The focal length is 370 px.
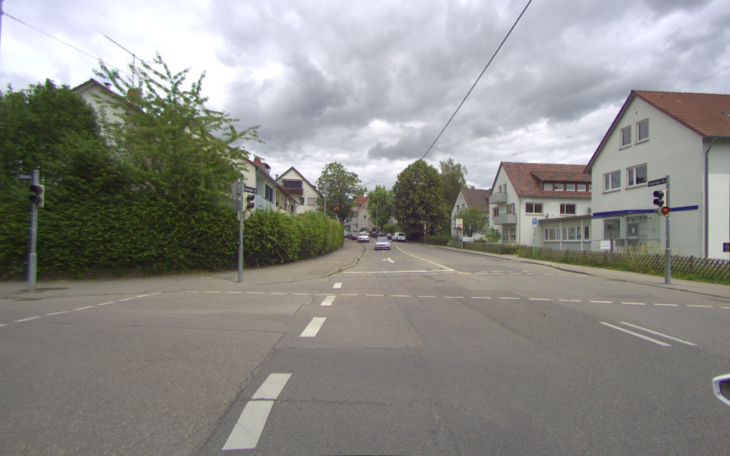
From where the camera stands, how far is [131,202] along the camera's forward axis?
13976 millimetres

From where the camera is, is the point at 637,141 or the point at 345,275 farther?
the point at 637,141

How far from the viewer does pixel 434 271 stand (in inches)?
614

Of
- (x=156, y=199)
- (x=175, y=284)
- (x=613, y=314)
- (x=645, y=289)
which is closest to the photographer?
(x=613, y=314)

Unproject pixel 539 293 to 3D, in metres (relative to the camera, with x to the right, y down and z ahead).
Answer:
(4.63, 1.61, 10.07)

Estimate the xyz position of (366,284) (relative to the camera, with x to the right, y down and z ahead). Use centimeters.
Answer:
(-5, 165, 1194)

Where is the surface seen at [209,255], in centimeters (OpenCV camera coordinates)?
(-678, 104, 1606)

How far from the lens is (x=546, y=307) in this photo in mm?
8089

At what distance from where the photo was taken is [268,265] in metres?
18.5

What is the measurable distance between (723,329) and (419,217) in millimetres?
65092

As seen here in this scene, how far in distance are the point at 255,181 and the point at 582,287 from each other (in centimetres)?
2740

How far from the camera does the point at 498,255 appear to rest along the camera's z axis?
90.3 feet

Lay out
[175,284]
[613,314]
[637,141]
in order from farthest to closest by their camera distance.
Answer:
[637,141]
[175,284]
[613,314]

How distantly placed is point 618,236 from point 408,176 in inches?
1976

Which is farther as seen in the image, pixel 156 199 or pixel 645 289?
pixel 156 199

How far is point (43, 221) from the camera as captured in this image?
41.5ft

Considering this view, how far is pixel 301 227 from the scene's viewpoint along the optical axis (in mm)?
21617

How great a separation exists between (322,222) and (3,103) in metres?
16.2

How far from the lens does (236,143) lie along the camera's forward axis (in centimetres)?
1597

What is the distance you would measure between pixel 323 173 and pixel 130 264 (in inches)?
1945

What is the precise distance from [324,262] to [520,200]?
3166 centimetres

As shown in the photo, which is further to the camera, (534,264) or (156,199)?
(534,264)

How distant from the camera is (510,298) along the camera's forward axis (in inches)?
362
